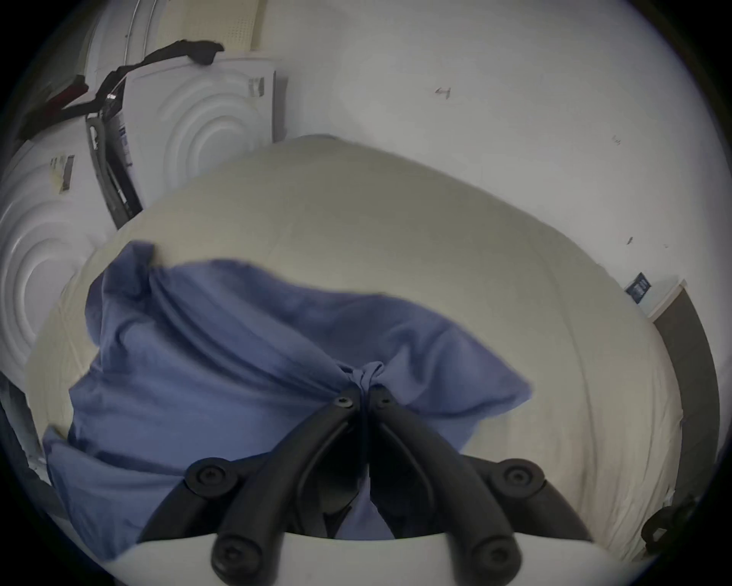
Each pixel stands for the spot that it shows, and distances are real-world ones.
the spot at (463, 387)–the spot at (509, 383) distance = 53 millimeters
the spot at (463, 387) compared to the spot at (521, 228), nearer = The spot at (463, 387)
depth of the spot at (370, 105) = 591 millimeters
z offset the spot at (284, 126) from the spot at (497, 148) = 206 millimeters
depth of the spot at (316, 397) = 142 millimeters
the spot at (497, 148) → the spot at (284, 126) length = 875 millimeters
